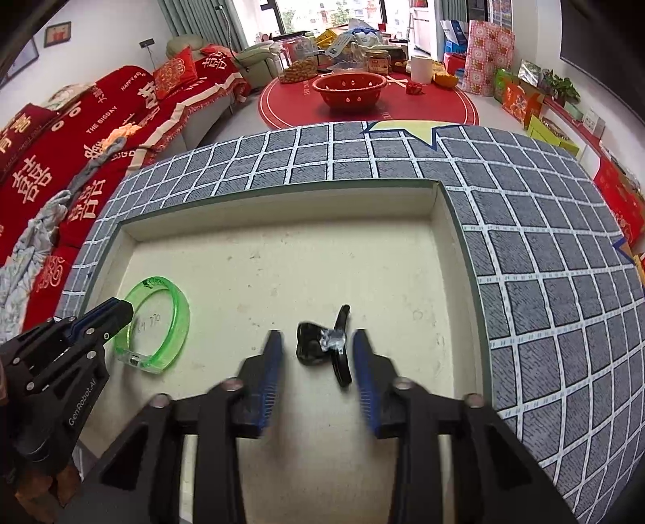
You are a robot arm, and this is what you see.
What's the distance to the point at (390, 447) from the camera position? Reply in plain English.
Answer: The distance between the lens and the point at (390, 447) is 99mm.
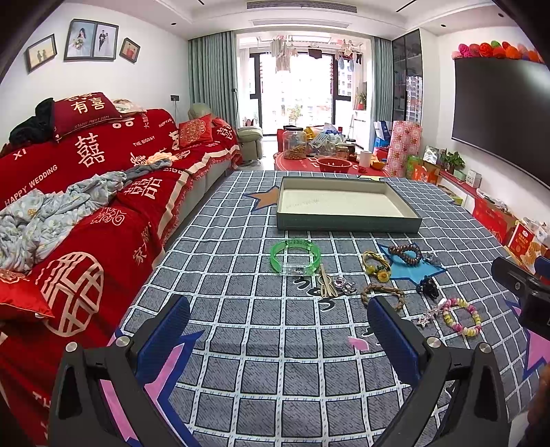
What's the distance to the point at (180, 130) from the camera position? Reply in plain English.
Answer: The distance between the lens and the point at (180, 130) is 2016mm.
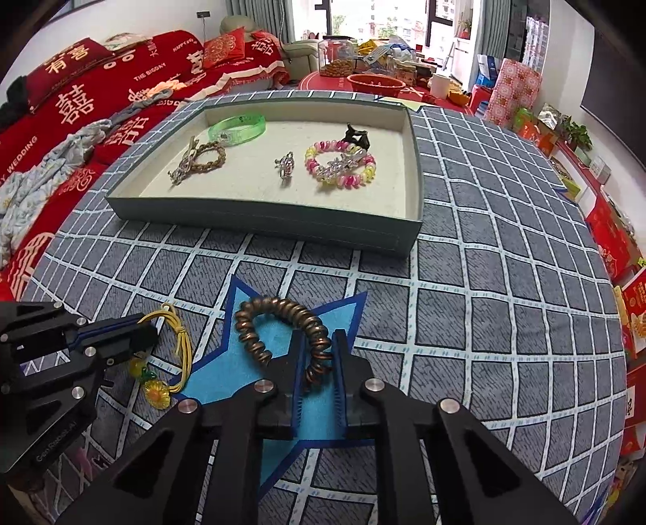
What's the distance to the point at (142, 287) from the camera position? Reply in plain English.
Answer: The distance between the lens and the point at (142, 287) is 158mm.
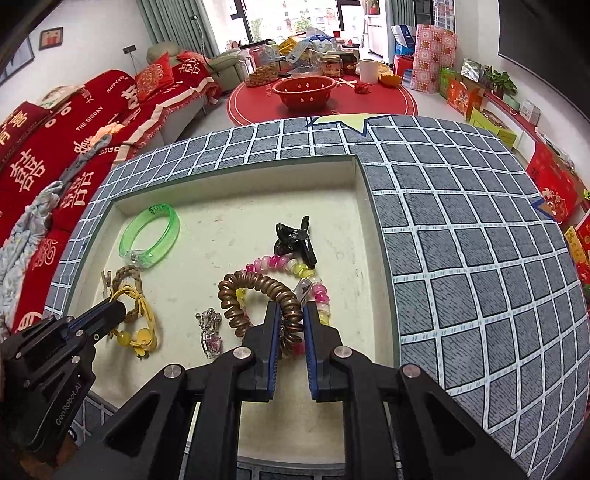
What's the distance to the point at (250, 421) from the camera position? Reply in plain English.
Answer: The distance between the lens and the point at (250, 421) is 111mm.
